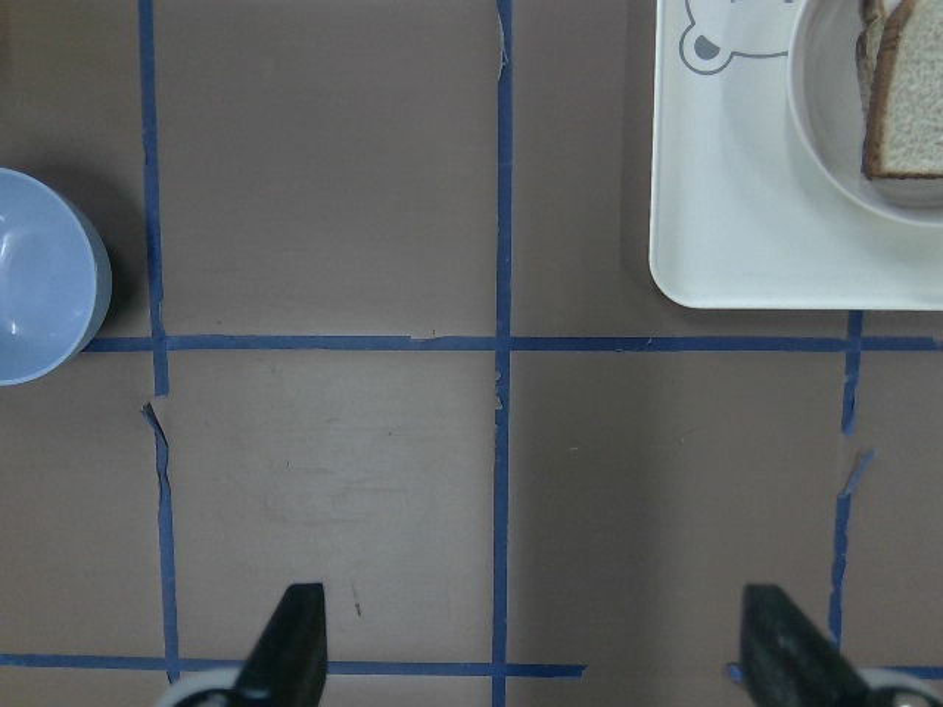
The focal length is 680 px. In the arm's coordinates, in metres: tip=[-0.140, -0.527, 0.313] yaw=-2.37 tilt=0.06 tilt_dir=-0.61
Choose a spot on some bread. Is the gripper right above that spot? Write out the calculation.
Bread: at (905, 111)
Where the gripper would land: (502, 413)
Offset right in the picture ≈ 0.253 m
Offset up in the picture ≈ 0.188 m
Picture right, in the arm's axes = (cos(yaw), sin(yaw)) = (cos(-2.37), sin(-2.37)) = (-0.717, -0.697)
Picture up, in the arm's axes = (-sin(yaw), cos(yaw)) = (0.697, -0.717)
Move = offset right * picture right + offset up * picture up = 0.253 * (-0.717, -0.697) + 0.188 * (0.697, -0.717) = (-0.050, -0.311) m
Goal = tip + move = (-0.140, -0.527) + (-0.050, -0.311) = (-0.190, -0.838) m
Distance to move = sqrt((-0.050)^2 + (-0.311)^2) = 0.315 m
Lined up (within 0.02 m)? 0.315 >= 0.02, so no
